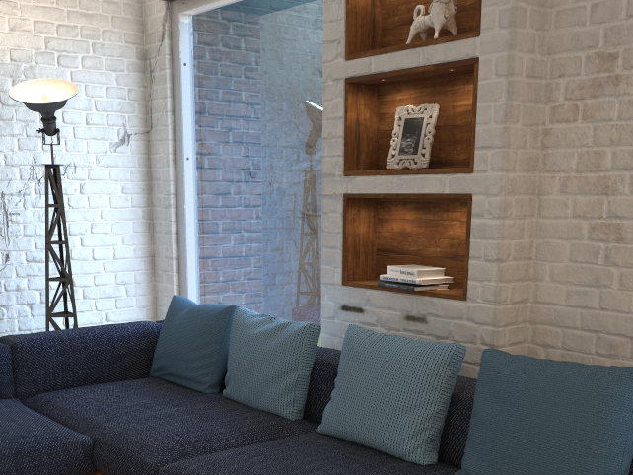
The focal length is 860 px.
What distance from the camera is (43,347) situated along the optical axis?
12.4 ft

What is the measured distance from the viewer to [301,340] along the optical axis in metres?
3.28

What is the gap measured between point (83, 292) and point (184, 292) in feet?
1.90

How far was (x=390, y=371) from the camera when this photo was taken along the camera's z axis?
280 centimetres

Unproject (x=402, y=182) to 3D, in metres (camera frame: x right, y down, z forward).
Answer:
(0.32, -0.20, 3.34)

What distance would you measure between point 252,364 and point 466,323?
88cm

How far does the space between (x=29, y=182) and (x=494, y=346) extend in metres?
2.88

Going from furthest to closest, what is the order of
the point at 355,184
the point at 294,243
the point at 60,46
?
the point at 60,46, the point at 294,243, the point at 355,184

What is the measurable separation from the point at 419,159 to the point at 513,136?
1.56 feet

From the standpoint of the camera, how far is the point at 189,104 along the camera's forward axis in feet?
16.4

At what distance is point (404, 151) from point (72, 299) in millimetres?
2022

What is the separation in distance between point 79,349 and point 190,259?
1275 mm

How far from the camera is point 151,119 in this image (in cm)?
518

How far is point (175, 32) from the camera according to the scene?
4.99 m

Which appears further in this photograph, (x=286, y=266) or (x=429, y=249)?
(x=286, y=266)

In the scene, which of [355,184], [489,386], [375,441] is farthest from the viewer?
[355,184]

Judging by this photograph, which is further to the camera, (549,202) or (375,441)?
(549,202)

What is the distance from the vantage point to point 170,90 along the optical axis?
16.5 ft

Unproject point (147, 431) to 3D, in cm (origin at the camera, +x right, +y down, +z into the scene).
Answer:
(-62, 69, 305)

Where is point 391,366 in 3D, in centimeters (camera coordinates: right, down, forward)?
(25, 42, 280)

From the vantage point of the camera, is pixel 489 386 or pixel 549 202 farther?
pixel 549 202

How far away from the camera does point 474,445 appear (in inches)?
97.7

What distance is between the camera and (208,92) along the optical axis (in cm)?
487
